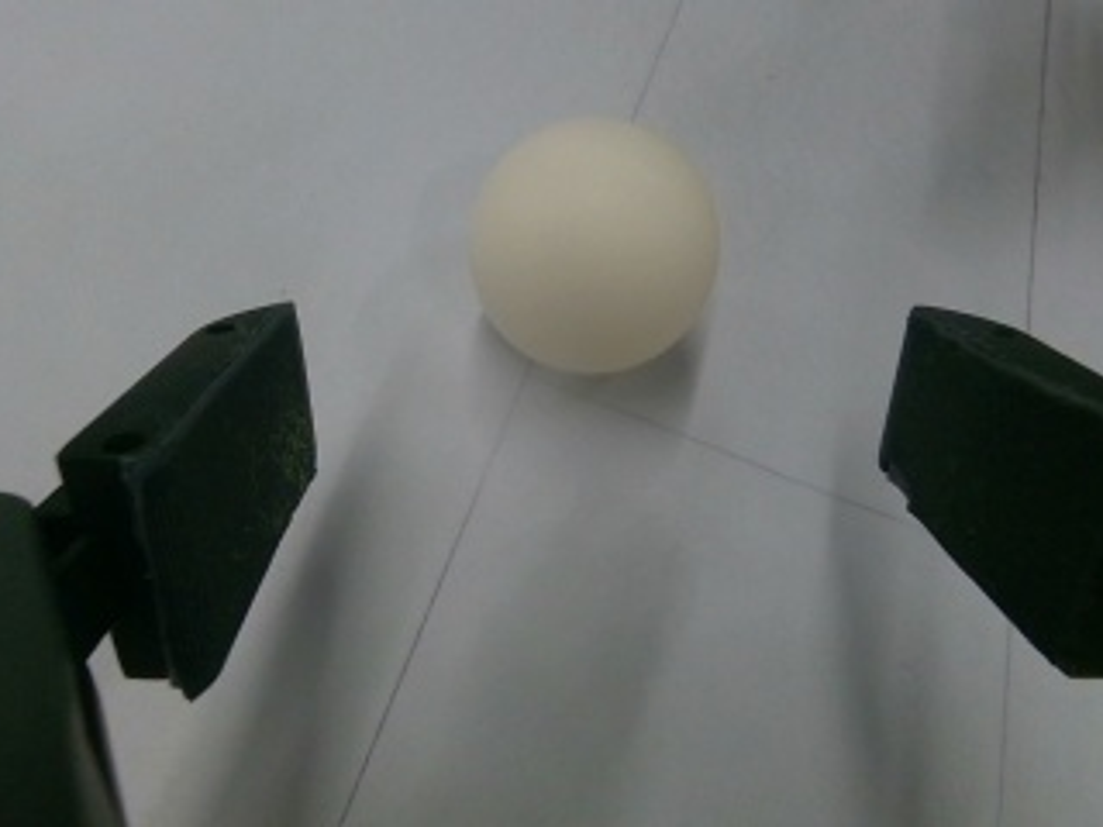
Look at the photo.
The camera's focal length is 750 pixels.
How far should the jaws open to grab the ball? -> 36 millimetres
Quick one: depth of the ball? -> 103 millimetres
